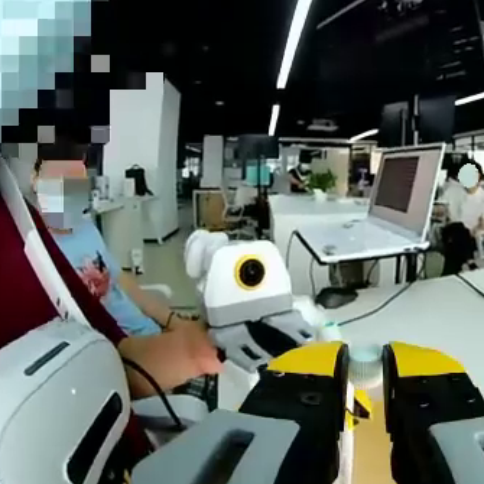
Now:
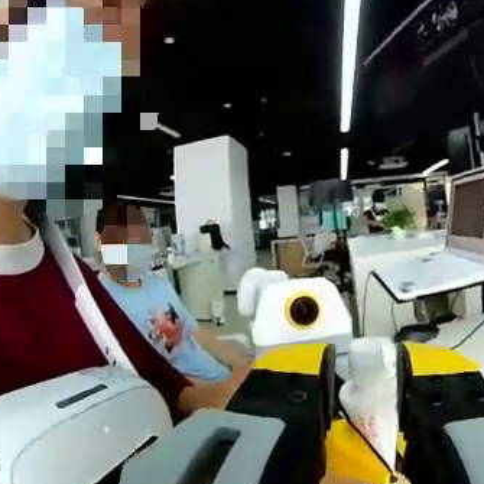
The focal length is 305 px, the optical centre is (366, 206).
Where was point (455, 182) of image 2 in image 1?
[385, 156]
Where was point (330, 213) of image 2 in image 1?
[254, 167]
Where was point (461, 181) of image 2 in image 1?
[391, 155]
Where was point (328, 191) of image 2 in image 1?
[255, 146]
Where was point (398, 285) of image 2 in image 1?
[321, 248]
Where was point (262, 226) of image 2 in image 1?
[184, 174]
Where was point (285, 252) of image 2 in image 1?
[206, 203]
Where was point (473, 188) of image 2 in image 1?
[402, 164]
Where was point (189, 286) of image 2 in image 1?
[111, 232]
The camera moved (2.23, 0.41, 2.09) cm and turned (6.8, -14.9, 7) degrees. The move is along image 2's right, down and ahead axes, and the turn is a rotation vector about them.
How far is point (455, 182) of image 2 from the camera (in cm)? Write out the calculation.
Same point in image 1: (385, 156)
Lens distortion: small
Corrected for the turn = (385, 156) rotated by (-6.8, 14.9, -7) degrees = (463, 184)
Shift in x = 463 - 455 = 8 px, too small to triangulate
Estimated depth ≈ 91.5 cm
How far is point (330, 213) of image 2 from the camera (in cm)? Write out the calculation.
Same point in image 1: (254, 167)
Lens distortion: too large to triangulate
Estimated depth ≈ 454.0 cm
